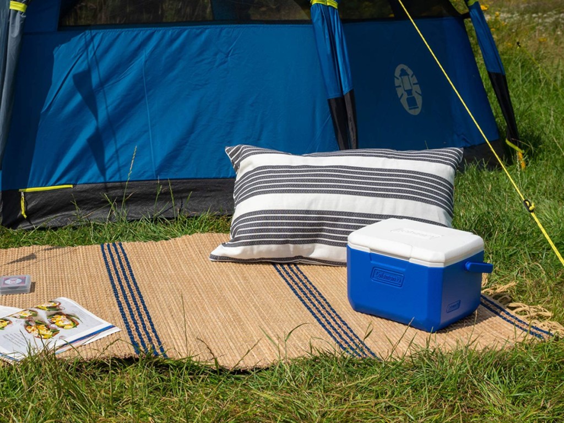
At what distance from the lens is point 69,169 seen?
362 centimetres

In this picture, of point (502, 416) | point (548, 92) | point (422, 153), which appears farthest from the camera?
point (548, 92)

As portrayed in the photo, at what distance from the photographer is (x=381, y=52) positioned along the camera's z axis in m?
4.03

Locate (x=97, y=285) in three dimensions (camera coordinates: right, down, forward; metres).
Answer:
(-0.73, 0.29, 2.95)

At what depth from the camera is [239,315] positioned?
2678 mm

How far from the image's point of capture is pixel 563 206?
3594 millimetres

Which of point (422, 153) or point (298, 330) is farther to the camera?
point (422, 153)

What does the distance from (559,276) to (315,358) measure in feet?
3.95

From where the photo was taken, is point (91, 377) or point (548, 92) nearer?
point (91, 377)

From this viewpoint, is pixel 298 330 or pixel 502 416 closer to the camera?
pixel 502 416

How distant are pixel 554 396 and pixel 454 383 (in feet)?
0.93

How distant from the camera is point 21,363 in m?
2.21

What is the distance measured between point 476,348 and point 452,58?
8.22ft

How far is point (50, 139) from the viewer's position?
357 centimetres

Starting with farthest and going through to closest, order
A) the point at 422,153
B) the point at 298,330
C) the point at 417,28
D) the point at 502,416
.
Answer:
1. the point at 417,28
2. the point at 422,153
3. the point at 298,330
4. the point at 502,416

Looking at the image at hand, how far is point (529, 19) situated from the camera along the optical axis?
7.48 metres

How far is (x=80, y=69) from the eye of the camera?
11.6 feet

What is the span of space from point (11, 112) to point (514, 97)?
3813 mm

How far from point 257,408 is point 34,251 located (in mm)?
1660

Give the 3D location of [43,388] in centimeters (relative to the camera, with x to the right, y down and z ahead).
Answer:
(-68, 50, 211)

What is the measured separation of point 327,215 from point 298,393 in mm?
1016

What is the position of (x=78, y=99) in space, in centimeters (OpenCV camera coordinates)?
(-98, -54, 357)

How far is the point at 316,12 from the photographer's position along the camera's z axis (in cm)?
364
